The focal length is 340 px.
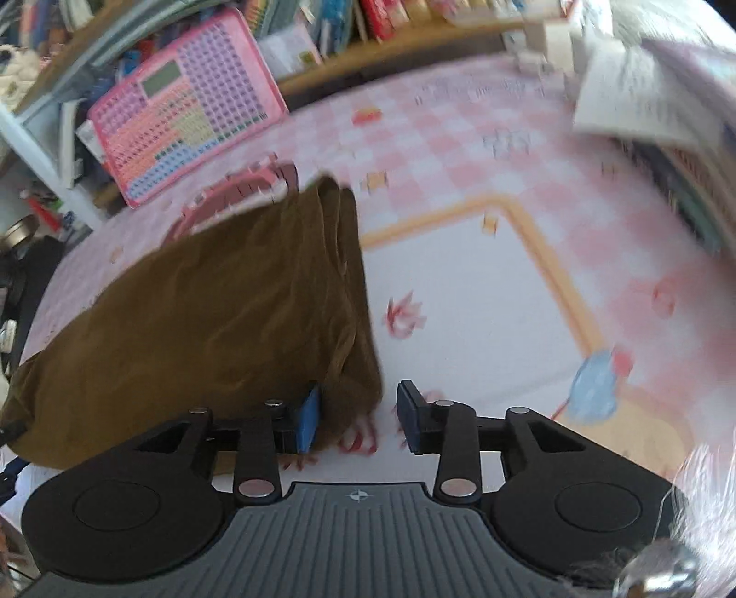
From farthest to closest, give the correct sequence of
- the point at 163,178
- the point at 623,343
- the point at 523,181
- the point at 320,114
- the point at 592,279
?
1. the point at 163,178
2. the point at 320,114
3. the point at 523,181
4. the point at 592,279
5. the point at 623,343

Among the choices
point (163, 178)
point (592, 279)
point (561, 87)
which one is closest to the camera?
point (592, 279)

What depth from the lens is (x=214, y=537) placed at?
1.68 inches

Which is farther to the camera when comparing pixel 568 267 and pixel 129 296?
pixel 129 296

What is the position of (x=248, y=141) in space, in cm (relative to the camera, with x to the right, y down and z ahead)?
(-15.7, -24.1, 44.3)

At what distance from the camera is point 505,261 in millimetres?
199

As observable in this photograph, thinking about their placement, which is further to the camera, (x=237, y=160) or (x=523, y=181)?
(x=237, y=160)

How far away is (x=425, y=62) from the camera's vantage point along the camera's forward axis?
43.1 centimetres

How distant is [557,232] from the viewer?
19.6cm

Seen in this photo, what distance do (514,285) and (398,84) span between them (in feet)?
1.160

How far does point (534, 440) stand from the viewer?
0.070 metres

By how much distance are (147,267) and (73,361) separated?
0.138 m

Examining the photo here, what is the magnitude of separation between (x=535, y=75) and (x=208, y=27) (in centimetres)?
46.8

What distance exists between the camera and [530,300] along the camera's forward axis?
18.0 cm

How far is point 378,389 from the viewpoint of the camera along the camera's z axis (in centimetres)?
16.1

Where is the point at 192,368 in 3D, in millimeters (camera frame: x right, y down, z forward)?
(-116, 44, 222)

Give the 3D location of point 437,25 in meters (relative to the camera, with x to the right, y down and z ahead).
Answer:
(0.135, -0.463, 0.412)

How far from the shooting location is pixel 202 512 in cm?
4.7

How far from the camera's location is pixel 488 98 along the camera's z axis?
30.8 centimetres

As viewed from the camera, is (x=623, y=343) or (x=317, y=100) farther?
(x=317, y=100)

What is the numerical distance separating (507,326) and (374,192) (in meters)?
0.160

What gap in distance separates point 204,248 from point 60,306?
0.429 meters

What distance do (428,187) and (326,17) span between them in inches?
15.68
